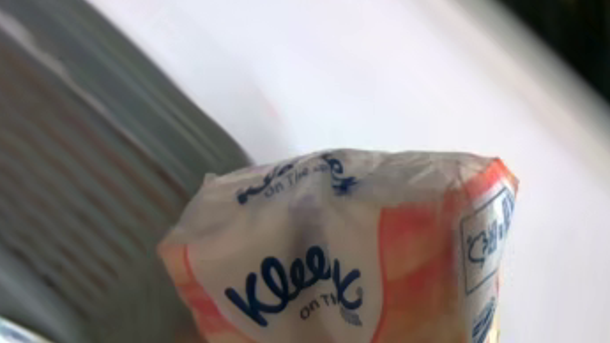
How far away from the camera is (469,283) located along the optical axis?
0.250 ft

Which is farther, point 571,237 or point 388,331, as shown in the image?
point 571,237

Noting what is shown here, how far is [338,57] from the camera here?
529 millimetres

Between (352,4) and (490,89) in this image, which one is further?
(352,4)

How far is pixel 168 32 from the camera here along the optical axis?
2.007 ft

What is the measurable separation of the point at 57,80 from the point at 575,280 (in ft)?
1.481

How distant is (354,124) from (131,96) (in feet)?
0.748

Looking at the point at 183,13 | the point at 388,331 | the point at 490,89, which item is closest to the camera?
the point at 388,331

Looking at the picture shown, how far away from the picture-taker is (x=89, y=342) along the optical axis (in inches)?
20.10

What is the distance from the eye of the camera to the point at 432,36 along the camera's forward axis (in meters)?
0.477

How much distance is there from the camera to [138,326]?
49.0 cm

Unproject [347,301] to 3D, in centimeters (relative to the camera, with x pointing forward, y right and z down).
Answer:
(8.3, 0.6, 1.9)

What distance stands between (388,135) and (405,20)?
0.108m

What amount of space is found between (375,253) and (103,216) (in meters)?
0.394

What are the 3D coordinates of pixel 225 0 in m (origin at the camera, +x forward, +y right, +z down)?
(0.563, -0.070, -0.157)

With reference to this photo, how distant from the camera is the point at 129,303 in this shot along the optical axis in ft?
1.564

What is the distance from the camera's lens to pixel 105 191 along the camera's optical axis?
0.429 m

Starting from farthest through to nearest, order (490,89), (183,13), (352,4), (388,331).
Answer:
1. (183,13)
2. (352,4)
3. (490,89)
4. (388,331)

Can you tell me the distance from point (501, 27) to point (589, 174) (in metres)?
0.144

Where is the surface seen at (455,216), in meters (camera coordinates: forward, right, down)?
(0.075, 0.020, 0.006)

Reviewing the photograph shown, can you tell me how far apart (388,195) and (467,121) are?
435mm

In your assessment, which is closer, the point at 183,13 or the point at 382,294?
the point at 382,294

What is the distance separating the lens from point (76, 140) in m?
0.420
